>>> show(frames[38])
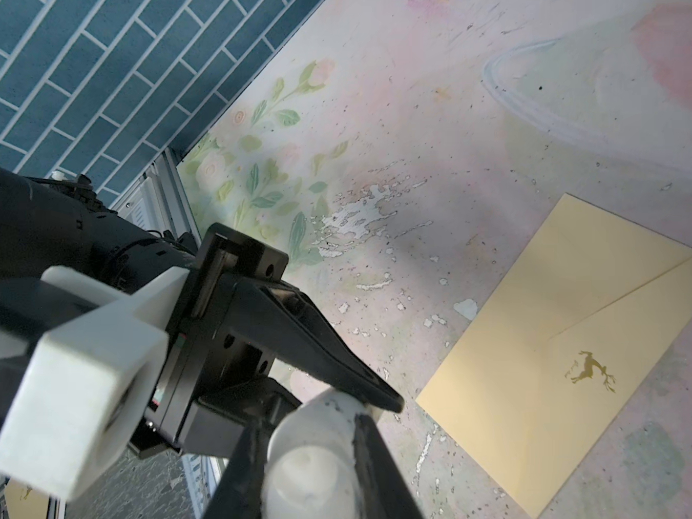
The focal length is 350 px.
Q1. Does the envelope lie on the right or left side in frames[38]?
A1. right

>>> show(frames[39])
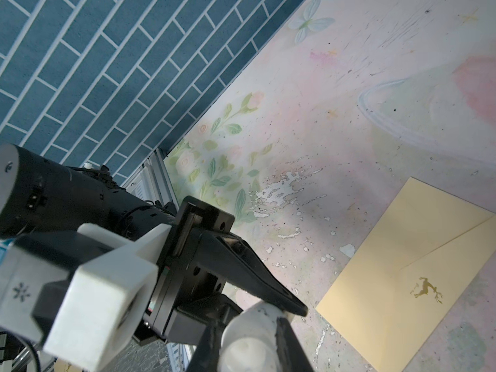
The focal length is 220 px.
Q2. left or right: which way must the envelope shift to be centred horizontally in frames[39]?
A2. left

